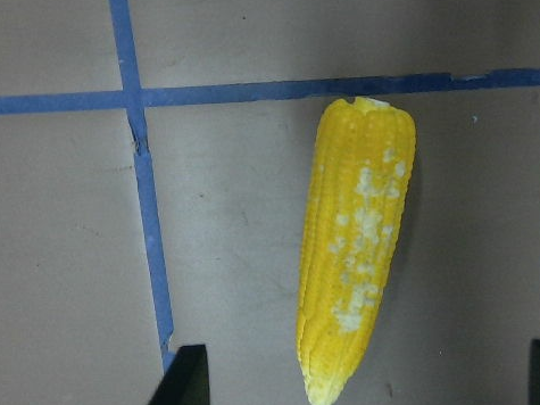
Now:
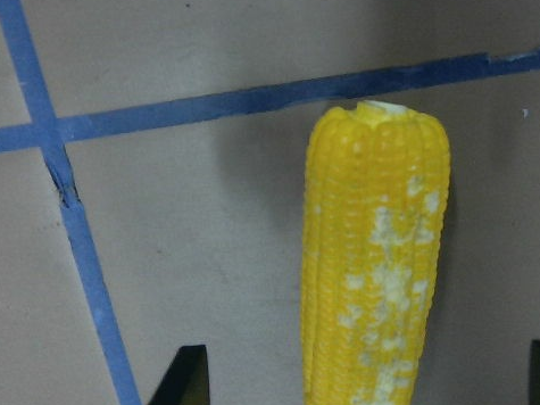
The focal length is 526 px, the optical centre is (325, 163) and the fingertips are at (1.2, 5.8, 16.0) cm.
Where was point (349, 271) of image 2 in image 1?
[339, 212]
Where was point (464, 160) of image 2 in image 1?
[428, 149]
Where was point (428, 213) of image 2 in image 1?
[396, 177]
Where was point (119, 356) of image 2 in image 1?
[161, 275]
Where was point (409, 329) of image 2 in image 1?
[377, 260]
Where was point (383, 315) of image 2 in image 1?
[360, 246]
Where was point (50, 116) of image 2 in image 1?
[137, 87]
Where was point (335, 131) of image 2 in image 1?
[339, 114]
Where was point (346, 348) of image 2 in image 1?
[331, 269]
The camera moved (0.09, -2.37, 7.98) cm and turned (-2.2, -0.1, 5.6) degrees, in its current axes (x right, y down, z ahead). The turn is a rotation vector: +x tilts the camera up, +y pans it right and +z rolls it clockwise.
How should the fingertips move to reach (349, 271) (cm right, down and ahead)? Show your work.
Same point in image 1: (339, 212)
Lens distortion: small
With the camera's turn undone = (339, 212) rotated by (2.2, 0.1, -5.6) degrees = (344, 190)
Shift in y = 190 - 271 = -81 px
Pixels from centre = 190 - 163 = 27 px
Depth = (focal length · move down - pixels from centre · move ahead) / shift = (526 · (-2.37) - 27 · 7.98) / (-81) = (-1246.62 - 215.46) / (-81) = -1462.08 / (-81) = 18.1 cm
Right of the camera = (x - centre x) · depth / focal length = (349 - 325) · 18.1 / 526 = 0.8 cm
Down from the camera = (y - centre y) · depth / focal length = (271 - 163) · 18.1 / 526 = 3.7 cm
From the fingertips = (right, down, depth) - fingertips = (0.8, 3.7, 18.1) - (1.2, 5.8, 16.0) = (-0.4, -2.1, 2.1) cm
Between the fingers? no
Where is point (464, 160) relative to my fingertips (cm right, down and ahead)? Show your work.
Same point in image 1: (428, 149)
Lens distortion: small
With the camera's turn undone = (428, 149) rotated by (2.2, 0.1, -5.6) degrees = (426, 119)
Shift in y = 119 - 160 = -41 px
Pixels from centre = 119 - 163 = -44 px
Depth = (focal length · move down - pixels from centre · move ahead) / shift = (526 · (-2.37) - (-44) · 7.98) / (-41) = (-1246.62 - (-351.12)) / (-41) = -895.5 / (-41) = 21.8 cm
Right of the camera = (x - centre x) · depth / focal length = (464 - 325) · 21.8 / 526 = 5.8 cm
Down from the camera = (y - centre y) · depth / focal length = (160 - 163) · 21.8 / 526 = -0.1 cm
From the fingertips = (right, down, depth) - fingertips = (5.8, -0.1, 21.8) - (1.2, 5.8, 16.0) = (4.6, -5.9, 5.8) cm
Between the fingers? no
